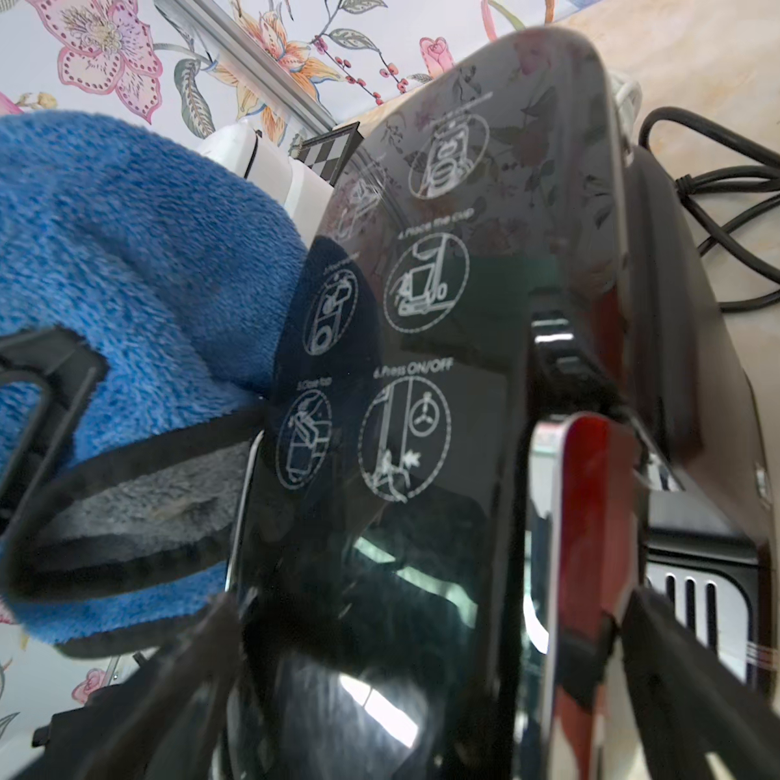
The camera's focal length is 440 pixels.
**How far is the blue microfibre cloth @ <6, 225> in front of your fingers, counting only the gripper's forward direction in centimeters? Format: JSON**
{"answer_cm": 3.2}

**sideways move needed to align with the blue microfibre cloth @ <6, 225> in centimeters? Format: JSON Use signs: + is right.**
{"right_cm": -9.1}

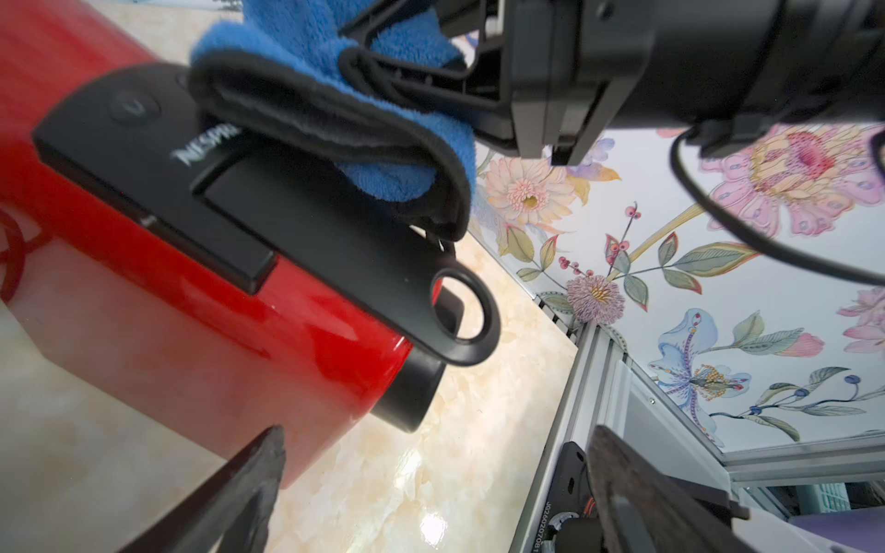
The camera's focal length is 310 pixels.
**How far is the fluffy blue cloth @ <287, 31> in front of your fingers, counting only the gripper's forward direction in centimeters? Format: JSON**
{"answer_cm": 6.6}

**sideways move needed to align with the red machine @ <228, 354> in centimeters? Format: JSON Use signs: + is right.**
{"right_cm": -7.4}

